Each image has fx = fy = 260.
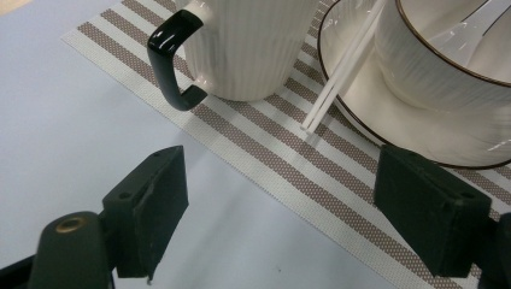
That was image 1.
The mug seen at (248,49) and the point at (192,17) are 0.04 m apart.
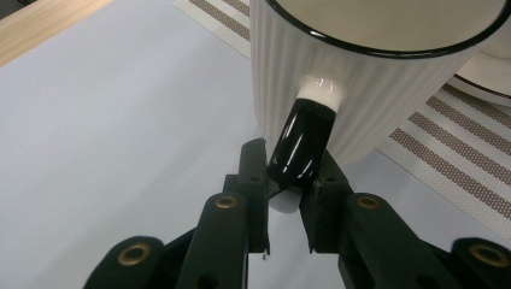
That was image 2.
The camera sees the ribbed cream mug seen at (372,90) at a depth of 0.09 m.
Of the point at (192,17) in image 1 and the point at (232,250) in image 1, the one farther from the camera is the point at (232,250) in image 1.
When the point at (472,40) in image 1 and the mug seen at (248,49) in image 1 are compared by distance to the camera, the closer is the mug seen at (248,49) in image 1.
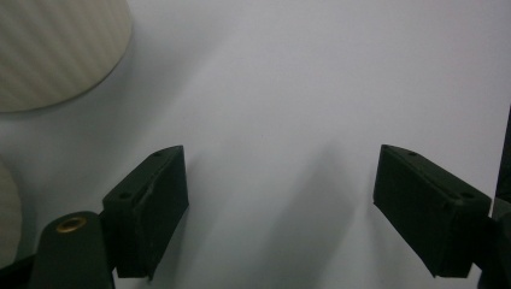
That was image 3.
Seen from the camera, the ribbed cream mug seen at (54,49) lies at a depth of 0.09 m.
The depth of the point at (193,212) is 0.10 m.
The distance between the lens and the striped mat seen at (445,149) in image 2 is 0.19 m.
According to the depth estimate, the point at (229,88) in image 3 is 0.13 m from the camera.
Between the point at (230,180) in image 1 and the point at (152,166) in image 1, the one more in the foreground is the point at (152,166) in image 1.
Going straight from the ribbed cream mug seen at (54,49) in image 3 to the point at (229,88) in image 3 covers 0.07 m.
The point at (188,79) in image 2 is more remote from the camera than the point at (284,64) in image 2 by 0.15 m.
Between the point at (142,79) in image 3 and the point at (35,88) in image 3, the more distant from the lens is the point at (142,79) in image 3.
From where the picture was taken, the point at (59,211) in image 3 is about 0.10 m away.
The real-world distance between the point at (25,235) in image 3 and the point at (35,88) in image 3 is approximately 0.05 m.
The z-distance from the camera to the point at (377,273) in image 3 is 0.10 m.
